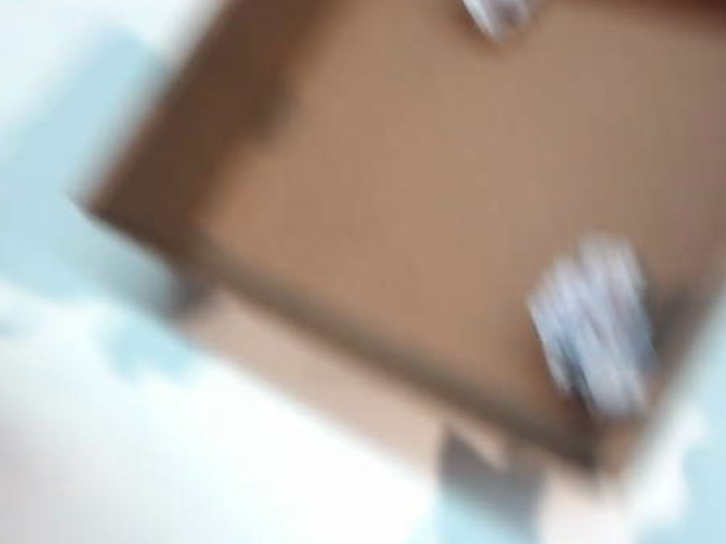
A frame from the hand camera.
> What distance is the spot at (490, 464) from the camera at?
approx. 24.0 centimetres
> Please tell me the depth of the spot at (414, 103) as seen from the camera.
approx. 28.8 centimetres
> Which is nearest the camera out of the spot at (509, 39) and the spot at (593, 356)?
the spot at (593, 356)
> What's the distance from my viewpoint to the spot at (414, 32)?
approx. 29.8 centimetres
